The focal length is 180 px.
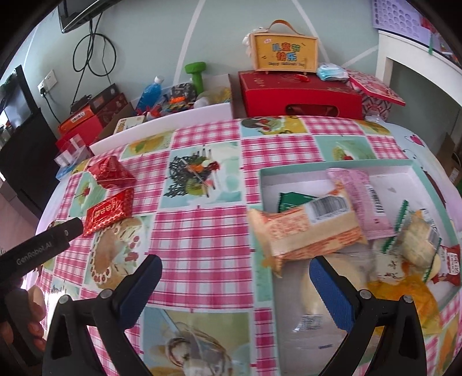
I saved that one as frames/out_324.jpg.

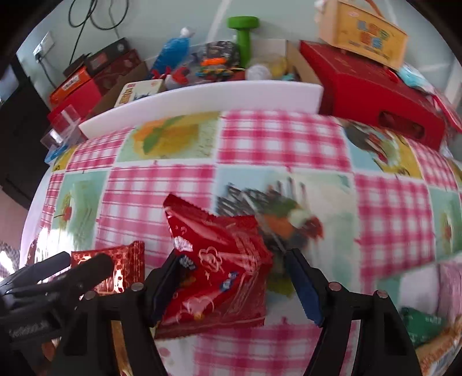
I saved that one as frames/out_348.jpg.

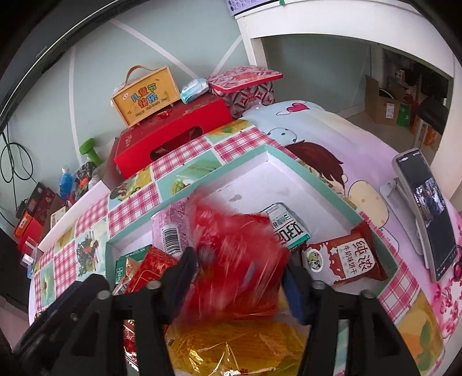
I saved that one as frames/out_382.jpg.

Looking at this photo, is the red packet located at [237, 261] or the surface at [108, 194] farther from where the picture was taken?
The surface at [108, 194].
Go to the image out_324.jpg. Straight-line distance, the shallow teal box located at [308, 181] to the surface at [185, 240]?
17.6 centimetres.
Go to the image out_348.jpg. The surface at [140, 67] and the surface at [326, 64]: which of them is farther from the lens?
The surface at [140, 67].
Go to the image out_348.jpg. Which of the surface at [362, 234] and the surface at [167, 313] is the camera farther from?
The surface at [362, 234].
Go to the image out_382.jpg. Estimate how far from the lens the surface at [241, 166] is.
25.3 centimetres.
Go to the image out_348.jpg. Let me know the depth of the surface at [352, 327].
9.1 centimetres.
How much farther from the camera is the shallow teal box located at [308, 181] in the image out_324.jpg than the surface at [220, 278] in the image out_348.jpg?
14.2 centimetres.
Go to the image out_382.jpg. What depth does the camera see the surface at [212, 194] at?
25.3 centimetres.
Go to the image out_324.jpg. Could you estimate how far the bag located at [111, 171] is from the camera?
23.4 centimetres.
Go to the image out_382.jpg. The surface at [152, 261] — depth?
15.2 centimetres.
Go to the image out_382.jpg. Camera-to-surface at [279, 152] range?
23.0 centimetres.
